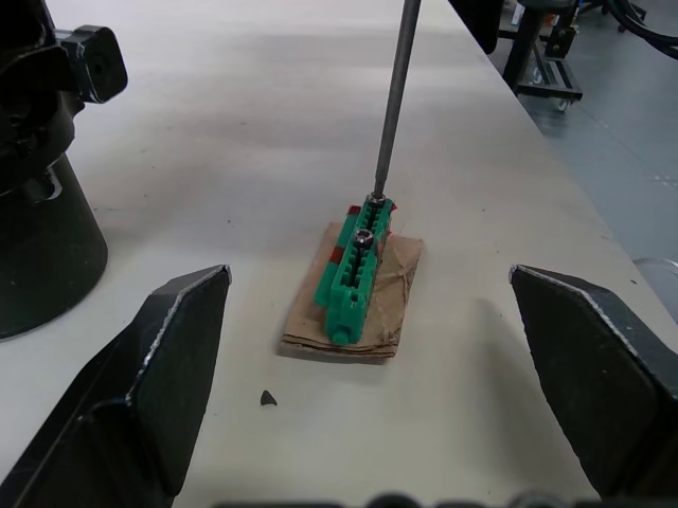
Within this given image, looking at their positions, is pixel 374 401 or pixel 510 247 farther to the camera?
pixel 510 247

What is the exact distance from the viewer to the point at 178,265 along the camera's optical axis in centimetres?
12.1

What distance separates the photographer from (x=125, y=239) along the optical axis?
0.420ft

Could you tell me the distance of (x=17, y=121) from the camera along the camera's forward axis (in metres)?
0.079

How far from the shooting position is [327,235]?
0.130 m

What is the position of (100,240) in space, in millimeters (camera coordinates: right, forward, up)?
(-68, 118, 4)

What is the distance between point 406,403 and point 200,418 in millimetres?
44

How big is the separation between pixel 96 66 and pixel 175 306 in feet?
0.171

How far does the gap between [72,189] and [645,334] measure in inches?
4.91

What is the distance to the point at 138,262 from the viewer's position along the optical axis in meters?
0.121

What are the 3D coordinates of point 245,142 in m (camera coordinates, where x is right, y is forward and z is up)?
(-0.039, 0.173, 0.047)

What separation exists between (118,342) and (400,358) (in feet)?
0.208

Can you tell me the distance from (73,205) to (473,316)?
0.107 m

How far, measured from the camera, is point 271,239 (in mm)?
130

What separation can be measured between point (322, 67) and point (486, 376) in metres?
0.199

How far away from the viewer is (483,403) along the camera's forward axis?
0.094 m

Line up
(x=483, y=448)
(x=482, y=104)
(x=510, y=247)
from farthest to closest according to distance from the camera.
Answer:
(x=482, y=104), (x=510, y=247), (x=483, y=448)

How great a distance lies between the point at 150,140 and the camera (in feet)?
0.565

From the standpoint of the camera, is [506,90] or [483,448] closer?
[483,448]

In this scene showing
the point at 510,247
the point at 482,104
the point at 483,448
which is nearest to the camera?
the point at 483,448

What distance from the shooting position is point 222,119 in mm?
188

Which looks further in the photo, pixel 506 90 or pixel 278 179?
pixel 506 90

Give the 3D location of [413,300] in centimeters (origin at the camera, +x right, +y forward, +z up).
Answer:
(2.1, 11.4, -1.3)
